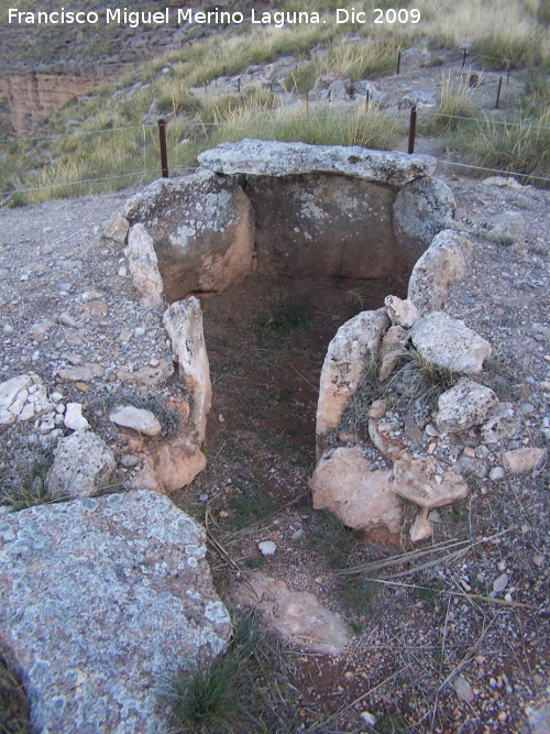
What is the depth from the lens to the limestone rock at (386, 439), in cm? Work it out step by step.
Opposite edges: (369, 418), (399, 457)
Actual size across the view ≈ 21.6 cm
Size in the image = sqrt((399 - 369)^2 + (457 - 418)^2) = 49 px
Focal length ≈ 640 px
Depth = focal length * actual size / size in the image = 640 * 21.6 / 49 = 282.1 cm
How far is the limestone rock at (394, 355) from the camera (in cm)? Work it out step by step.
Opposite edges: (398, 325), (383, 381)
Actual size across the view ≈ 27.8 cm
Size in the image = sqrt((398 - 383)^2 + (381 - 325)^2) = 58 px
Depth = focal length * actual size / size in the image = 640 * 27.8 / 58 = 306.8 cm
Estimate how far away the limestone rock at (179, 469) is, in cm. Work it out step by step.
Opposite edges: (155, 476), (203, 452)
Actual size across the view ≈ 25.9 cm
Size in the image = sqrt((203 - 155)^2 + (476 - 452)^2) = 54 px
Depth = focal length * actual size / size in the image = 640 * 25.9 / 54 = 307.0 cm
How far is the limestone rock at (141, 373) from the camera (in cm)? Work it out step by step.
Opposite edges: (117, 379), (174, 366)
Actual size across the view ≈ 28.8 cm
Size in the image = sqrt((174 - 117)^2 + (379 - 366)^2) = 58 px
Depth = focal length * actual size / size in the image = 640 * 28.8 / 58 = 317.8 cm
